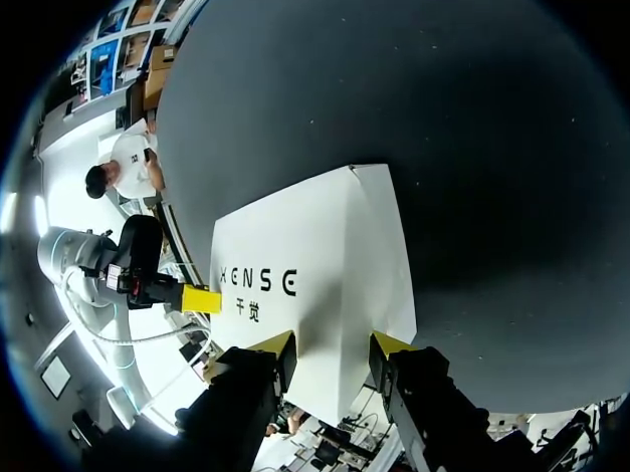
* **the surface at (318, 207) depth (from camera):** 4.6 inches
* **the surface at (249, 188) z-depth:** 9.2 inches
* **the surface at (491, 179) depth from viewpoint:** 3.3 inches
* **estimated depth of the surface at (377, 328):** 4.3 inches
* **depth at the surface at (428, 201):** 4.6 inches
* **the surface at (309, 174) z-depth:** 6.7 inches
